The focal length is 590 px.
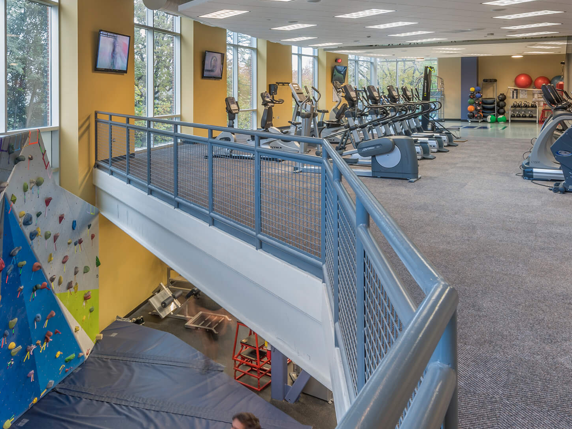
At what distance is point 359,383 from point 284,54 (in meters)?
16.2

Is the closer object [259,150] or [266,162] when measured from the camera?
[259,150]

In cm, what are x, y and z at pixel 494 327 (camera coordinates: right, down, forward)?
(103, 57, 310)

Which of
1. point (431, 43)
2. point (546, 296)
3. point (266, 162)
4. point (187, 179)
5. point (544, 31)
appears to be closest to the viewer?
point (546, 296)

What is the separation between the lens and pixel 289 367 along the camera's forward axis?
9101mm

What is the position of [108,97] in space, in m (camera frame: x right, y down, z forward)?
(-2.99, -1.98, 9.65)

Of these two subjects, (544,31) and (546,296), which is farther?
(544,31)

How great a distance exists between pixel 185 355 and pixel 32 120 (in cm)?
416

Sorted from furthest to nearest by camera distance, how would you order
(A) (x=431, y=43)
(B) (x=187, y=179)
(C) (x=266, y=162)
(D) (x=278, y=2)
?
1. (A) (x=431, y=43)
2. (D) (x=278, y=2)
3. (B) (x=187, y=179)
4. (C) (x=266, y=162)

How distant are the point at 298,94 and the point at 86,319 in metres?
5.15

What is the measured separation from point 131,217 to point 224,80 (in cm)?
693

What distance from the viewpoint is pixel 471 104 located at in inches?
981

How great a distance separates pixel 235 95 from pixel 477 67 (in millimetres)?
14329

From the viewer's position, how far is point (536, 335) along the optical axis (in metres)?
3.02

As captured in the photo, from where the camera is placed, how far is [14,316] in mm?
6057

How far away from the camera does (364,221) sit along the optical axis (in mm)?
1907

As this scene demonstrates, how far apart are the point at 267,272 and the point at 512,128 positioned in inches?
733

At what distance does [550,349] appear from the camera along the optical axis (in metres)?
2.86

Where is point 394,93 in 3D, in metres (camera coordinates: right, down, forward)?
(2.46, -2.81, 14.25)

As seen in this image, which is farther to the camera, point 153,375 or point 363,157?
point 363,157

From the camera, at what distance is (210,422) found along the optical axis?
670 cm

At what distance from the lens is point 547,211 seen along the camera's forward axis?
6.11m

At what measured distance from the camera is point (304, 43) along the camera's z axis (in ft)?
51.3
